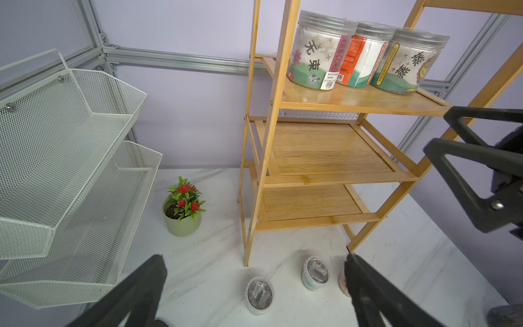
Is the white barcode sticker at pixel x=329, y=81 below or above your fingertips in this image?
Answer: above
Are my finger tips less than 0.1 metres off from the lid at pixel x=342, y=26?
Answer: no
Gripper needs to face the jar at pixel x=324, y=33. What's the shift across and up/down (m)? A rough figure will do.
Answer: right by 0.07 metres, then up by 0.11 metres
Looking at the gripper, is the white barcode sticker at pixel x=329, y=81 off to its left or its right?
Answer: right
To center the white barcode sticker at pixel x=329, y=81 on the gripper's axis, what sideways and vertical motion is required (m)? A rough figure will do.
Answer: right by 0.10 metres, then up by 0.07 metres
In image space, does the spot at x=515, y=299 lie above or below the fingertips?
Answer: below
